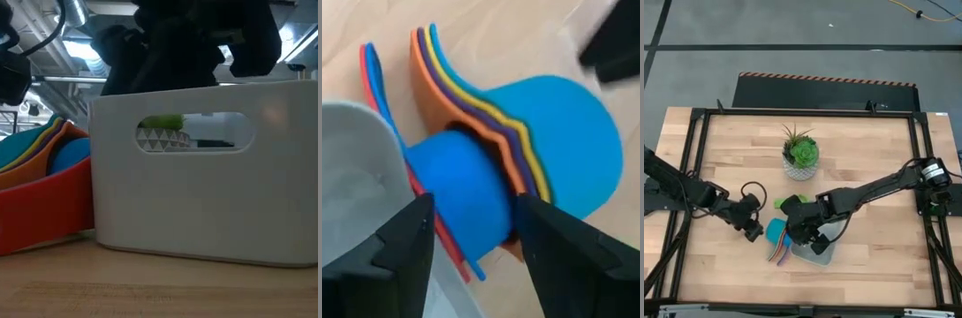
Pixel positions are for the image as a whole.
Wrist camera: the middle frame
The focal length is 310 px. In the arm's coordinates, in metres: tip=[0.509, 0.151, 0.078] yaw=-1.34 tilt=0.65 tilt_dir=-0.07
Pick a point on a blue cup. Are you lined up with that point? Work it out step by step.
Blue cup: at (462, 191)
Spot straight below the gripper: (465, 217)
Gap right in the picture ≈ -0.002 m
Gap up in the picture ≈ 0.010 m
Picture right, in the arm's axes = (cos(yaw), sin(yaw)) = (cos(-1.34), sin(-1.34)) = (0.229, -0.973)
Picture up, in the arm's axes = (-sin(yaw), cos(yaw)) = (0.973, 0.229)
Move = gap right × picture right + gap up × picture up = -0.002 × (0.229, -0.973) + 0.010 × (0.973, 0.229) = (0.009, 0.004) m
Target = tip + move = (0.509, 0.151) + (0.009, 0.004) = (0.518, 0.155) m
Distance to move = √(0.009² + 0.004²) = 0.010 m
Lined up (within 0.02 m)? 0.010 < 0.02, so yes
